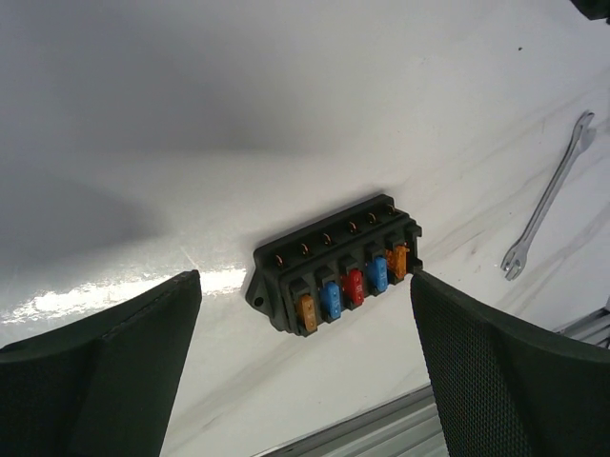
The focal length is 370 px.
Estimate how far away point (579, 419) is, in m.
0.059
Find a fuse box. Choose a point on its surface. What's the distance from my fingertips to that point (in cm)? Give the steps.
Where the fingertips would meet: pixel (289, 275), depth ≈ 15.0 cm
Fuse box: pixel (334, 262), depth ≈ 19.2 cm
Forward = object depth − fingertip depth = 19.2 − 15.0 = 4.2 cm
Right of the fingertips ≈ 2.1 cm
Down from the fingertips ≈ -0.2 cm
Straight-line distance = √(forward² + right² + down²) = √(4.2² + 2.1² + (-0.2)²) = 4.7 cm
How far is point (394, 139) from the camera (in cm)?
22.6
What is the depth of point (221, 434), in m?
0.227
